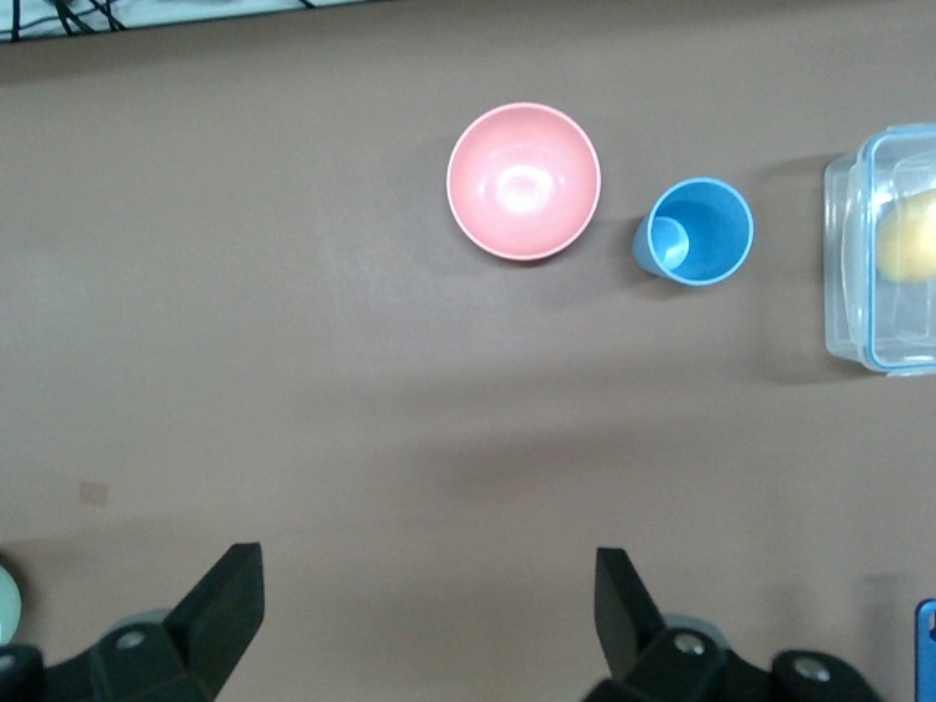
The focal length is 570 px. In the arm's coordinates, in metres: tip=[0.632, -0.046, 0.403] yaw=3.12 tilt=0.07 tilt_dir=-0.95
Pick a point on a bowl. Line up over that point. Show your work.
Bowl: pixel (524, 171)
Where the gripper would land: (474, 389)
Offset right in the picture ~ 0.051 m
Offset up in the picture ~ 0.208 m
Picture right, in the arm's axes = (cos(yaw), sin(yaw)) = (cos(3.12), sin(3.12)) = (-1.000, 0.022)
Picture up, in the arm's axes = (-sin(yaw), cos(yaw)) = (-0.022, -1.000)
Move = offset right * picture right + offset up * picture up = 0.051 * (-1.000, 0.022) + 0.208 * (-0.022, -1.000) = (-0.056, -0.207) m
Target = tip + move = (0.632, -0.046) + (-0.056, -0.207) = (0.576, -0.253) m
Distance to move = sqrt((-0.056)**2 + (-0.207)**2) = 0.214 m
Already lined up (within 0.02 m)? 0.214 >= 0.02, so no
